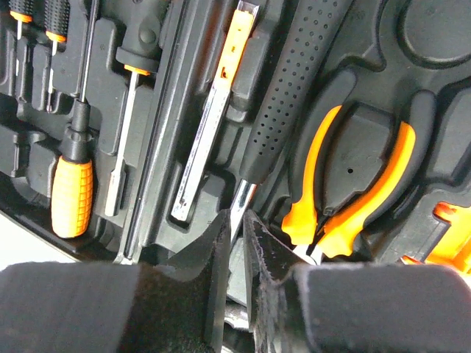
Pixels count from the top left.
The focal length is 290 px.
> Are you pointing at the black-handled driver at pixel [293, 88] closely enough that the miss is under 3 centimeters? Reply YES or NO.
NO.
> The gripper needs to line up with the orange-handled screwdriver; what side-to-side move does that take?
11.8 centimeters to the left.
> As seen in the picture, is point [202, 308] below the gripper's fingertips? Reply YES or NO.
YES.
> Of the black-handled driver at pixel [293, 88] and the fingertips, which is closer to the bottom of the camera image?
The fingertips.
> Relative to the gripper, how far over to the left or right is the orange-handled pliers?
3.4 centimeters to the right.
